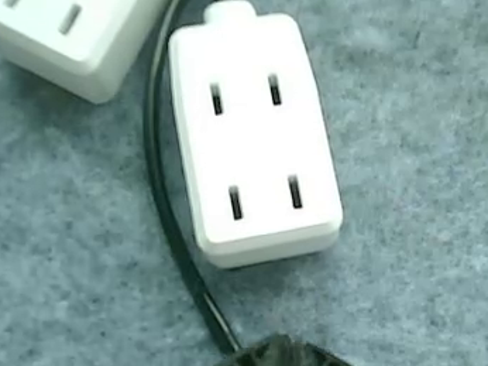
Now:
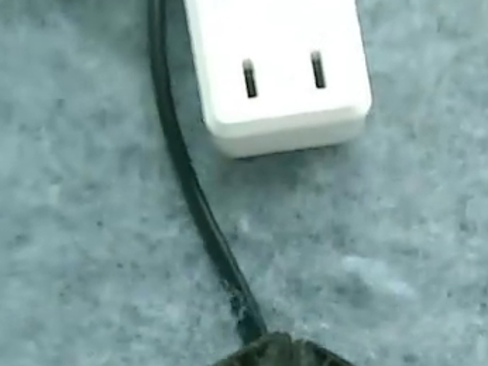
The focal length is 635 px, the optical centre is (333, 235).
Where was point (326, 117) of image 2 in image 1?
[304, 233]
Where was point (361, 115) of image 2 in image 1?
[335, 228]
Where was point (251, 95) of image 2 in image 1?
[237, 217]
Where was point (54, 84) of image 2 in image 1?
[63, 209]
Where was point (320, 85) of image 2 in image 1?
[297, 205]
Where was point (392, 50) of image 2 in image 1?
[363, 165]
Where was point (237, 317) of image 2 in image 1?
out of view
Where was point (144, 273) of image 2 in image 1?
out of view
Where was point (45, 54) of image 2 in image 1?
[55, 183]
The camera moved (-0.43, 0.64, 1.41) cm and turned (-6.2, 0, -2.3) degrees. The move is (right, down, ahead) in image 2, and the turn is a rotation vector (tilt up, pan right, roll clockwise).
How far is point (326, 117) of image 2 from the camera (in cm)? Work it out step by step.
Same point in image 1: (304, 233)
Lens distortion: small
With the camera's turn undone = (304, 233) rotated by (6.2, 0, 2.3) degrees = (305, 163)
Shift in y = 163 − 117 = 46 px
Pixels from centre = 163 − 235 = -72 px
Depth = (focal length × move down − pixels from centre × move ahead) / shift = (635 × 0.64 − (-72) × 1.41) / 46 = (406.4 − (-101.52)) / 46 = 507.92 / 46 = 11.0 cm
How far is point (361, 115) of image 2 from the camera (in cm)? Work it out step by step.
Same point in image 1: (335, 228)
Lens distortion: small
With the camera's turn undone = (335, 228) rotated by (6.2, 0, 2.3) degrees = (337, 159)
Shift in y = 159 − 115 = 44 px
Pixels from centre = 159 − 235 = -76 px
Depth = (focal length × move down − pixels from centre × move ahead) / shift = (635 × 0.64 − (-76) × 1.41) / 44 = (406.4 − (-107.16)) / 44 = 513.56 / 44 = 11.7 cm
